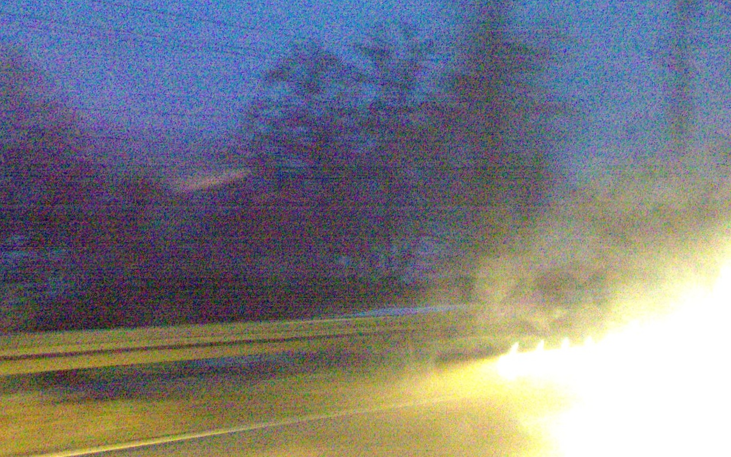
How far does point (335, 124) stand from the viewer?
36206 millimetres

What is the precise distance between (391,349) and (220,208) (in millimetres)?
26927

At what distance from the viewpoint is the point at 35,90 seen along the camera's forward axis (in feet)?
129

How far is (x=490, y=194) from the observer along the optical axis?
11.8m

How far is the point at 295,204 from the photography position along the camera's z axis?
37.9 metres

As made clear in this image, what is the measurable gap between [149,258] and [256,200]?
666 centimetres

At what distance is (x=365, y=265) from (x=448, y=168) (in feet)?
104

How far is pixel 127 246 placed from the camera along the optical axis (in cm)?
3017

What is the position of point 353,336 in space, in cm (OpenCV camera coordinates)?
(-12, 108, 608)

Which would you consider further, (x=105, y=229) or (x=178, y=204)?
(x=178, y=204)

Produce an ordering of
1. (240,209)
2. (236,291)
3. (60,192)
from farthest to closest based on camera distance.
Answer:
(60,192), (240,209), (236,291)

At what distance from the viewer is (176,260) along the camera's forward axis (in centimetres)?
3747

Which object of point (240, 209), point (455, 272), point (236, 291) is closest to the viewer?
point (455, 272)

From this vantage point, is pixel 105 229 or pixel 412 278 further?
pixel 412 278

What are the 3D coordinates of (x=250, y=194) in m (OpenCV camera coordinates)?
(-7.40, -2.08, 38.22)

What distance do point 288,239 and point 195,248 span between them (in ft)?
18.1

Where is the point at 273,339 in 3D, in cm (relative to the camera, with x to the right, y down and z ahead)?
(-88, 103, 566)

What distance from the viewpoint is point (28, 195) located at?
4087cm

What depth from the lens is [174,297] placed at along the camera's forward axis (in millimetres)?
32281

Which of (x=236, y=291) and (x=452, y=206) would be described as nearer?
(x=452, y=206)

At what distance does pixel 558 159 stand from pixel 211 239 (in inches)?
988

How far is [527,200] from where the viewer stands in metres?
19.8

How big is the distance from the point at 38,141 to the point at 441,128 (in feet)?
121
